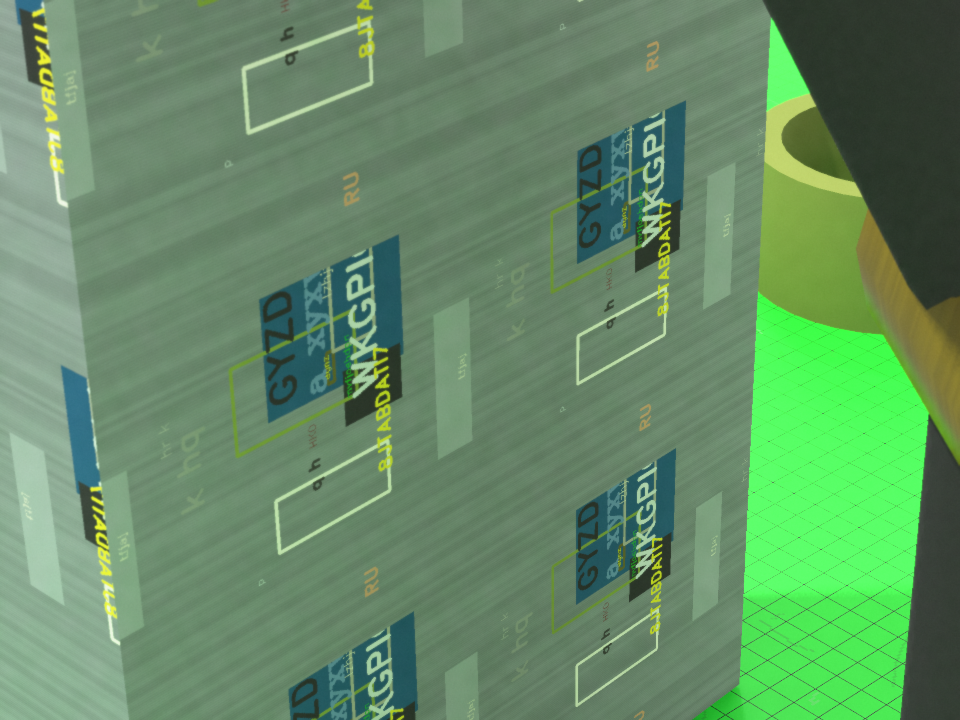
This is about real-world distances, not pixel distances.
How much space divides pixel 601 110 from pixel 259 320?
93mm

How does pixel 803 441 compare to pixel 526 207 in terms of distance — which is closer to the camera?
pixel 526 207

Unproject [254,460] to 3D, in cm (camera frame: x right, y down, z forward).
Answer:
(-4.0, 1.8, 39.9)

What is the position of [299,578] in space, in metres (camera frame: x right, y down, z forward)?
(-0.034, 0.041, 0.419)

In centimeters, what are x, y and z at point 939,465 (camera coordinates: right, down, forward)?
(7.6, 1.8, 37.0)

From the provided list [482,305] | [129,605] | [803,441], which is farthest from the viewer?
[803,441]

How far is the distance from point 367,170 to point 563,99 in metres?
0.05

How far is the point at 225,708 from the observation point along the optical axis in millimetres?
415

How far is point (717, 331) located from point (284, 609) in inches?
5.21

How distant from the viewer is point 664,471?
50.2 centimetres

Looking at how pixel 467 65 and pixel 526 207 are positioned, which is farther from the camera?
pixel 526 207

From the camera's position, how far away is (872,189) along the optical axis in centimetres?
33.8

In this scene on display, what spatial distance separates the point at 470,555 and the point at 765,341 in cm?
28.3

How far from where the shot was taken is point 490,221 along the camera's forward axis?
42.7 centimetres

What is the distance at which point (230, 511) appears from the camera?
399 millimetres

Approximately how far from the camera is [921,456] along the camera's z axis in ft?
2.15

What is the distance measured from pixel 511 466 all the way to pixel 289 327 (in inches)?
3.15

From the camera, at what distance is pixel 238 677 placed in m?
0.41

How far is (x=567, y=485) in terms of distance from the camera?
0.47 metres

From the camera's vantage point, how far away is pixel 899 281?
0.36 metres

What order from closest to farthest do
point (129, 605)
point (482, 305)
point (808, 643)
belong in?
1. point (129, 605)
2. point (482, 305)
3. point (808, 643)

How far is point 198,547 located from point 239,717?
0.04 metres

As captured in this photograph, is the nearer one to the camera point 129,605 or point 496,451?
point 129,605
